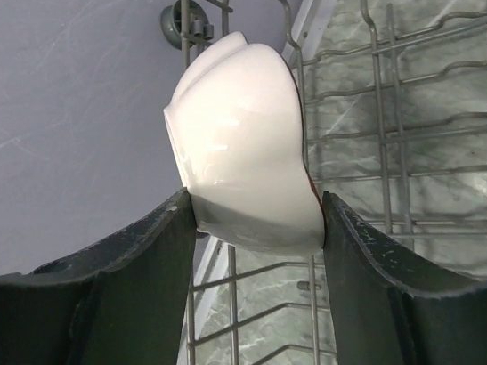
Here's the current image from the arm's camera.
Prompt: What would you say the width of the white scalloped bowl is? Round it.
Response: Around 0.04 metres

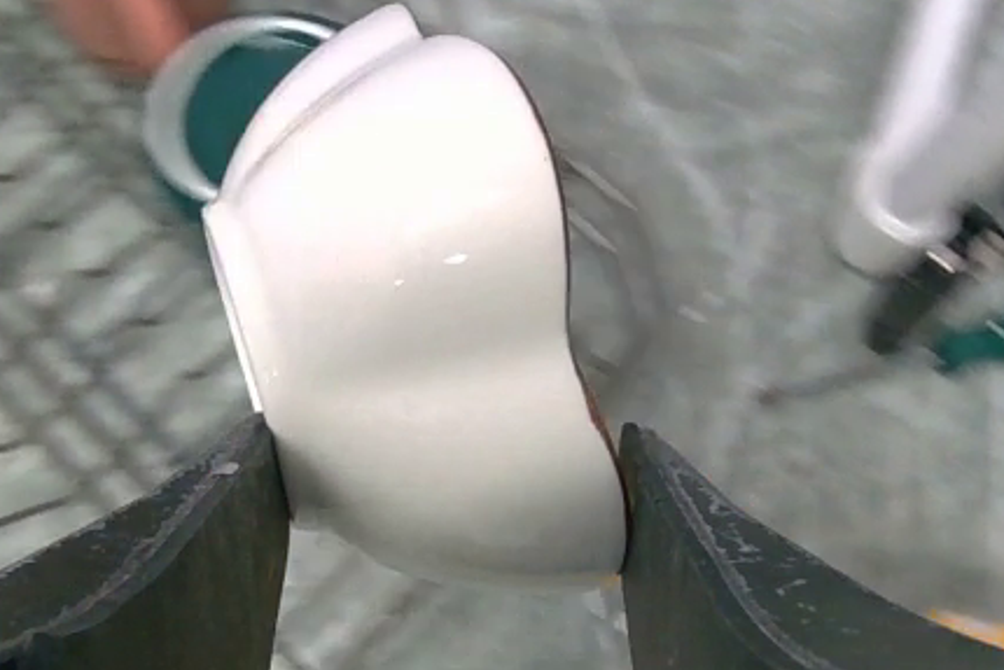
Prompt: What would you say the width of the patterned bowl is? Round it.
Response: Around 0.04 metres

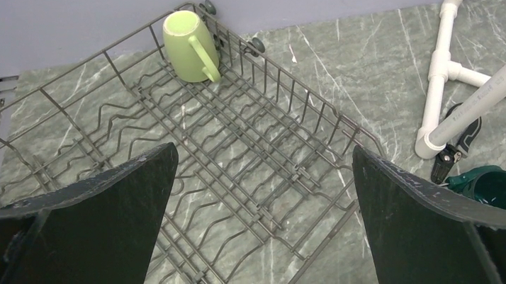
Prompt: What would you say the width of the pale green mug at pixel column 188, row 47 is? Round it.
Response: Around 0.08 metres

